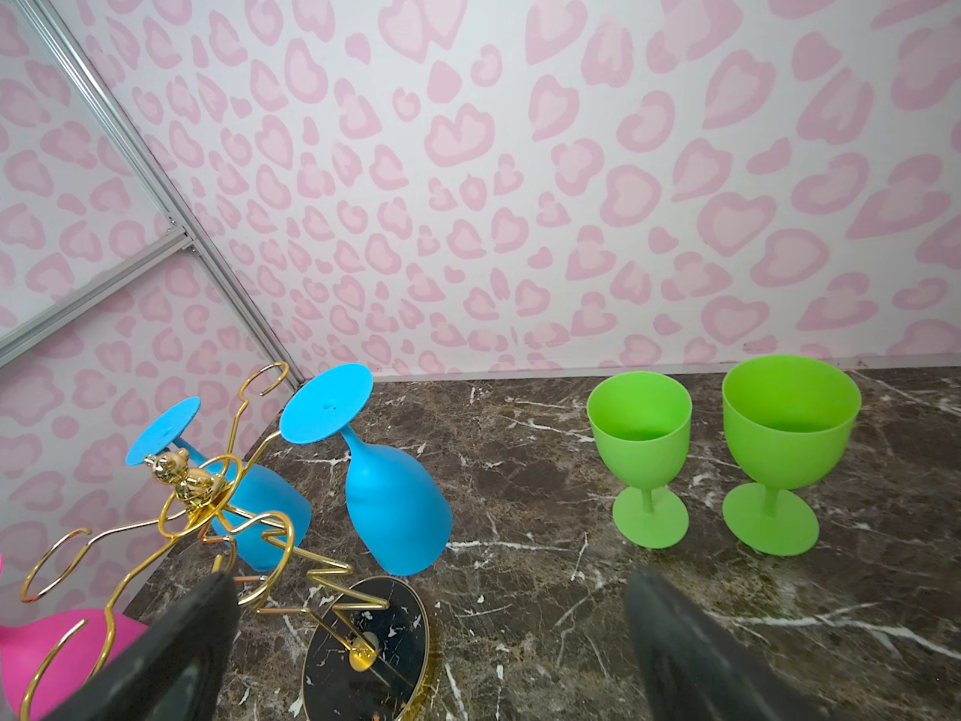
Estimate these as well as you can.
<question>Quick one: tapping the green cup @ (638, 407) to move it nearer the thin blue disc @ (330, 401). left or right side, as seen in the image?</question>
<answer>right</answer>
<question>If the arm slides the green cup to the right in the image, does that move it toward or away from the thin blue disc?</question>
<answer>away from</answer>
